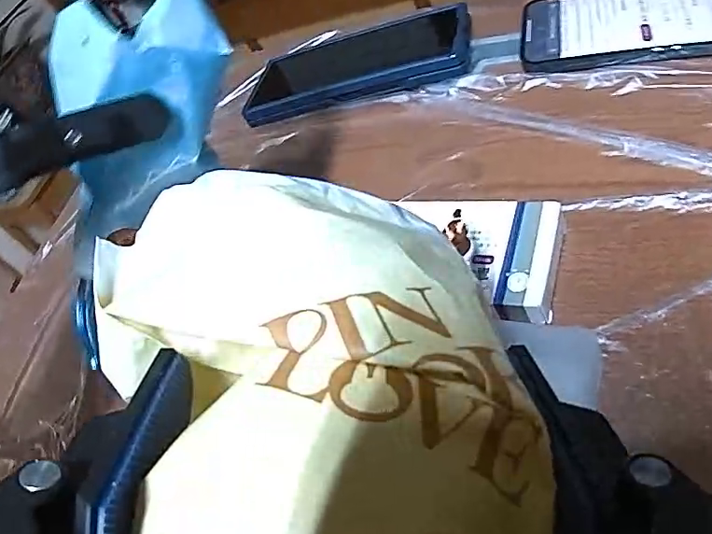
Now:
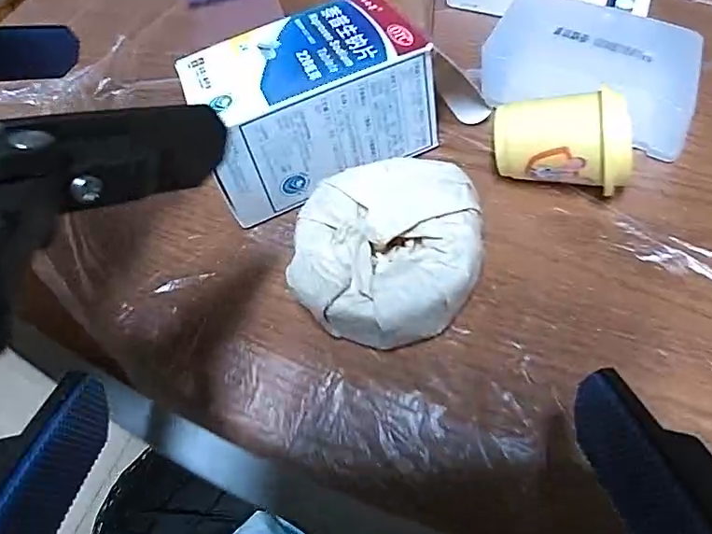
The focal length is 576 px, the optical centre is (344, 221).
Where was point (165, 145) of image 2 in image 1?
moved
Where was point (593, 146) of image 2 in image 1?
out of view
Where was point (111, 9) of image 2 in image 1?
[75, 327]
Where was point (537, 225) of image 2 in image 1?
out of view
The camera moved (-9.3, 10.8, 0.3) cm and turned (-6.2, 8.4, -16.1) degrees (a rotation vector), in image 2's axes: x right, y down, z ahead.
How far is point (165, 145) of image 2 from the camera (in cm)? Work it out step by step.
Same point in image 1: it moved, so can't triangulate
Estimated depth ≈ 10.8 cm
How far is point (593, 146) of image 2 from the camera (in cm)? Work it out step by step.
Same point in image 1: out of view, so can't triangulate
Estimated depth ≈ 15.9 cm
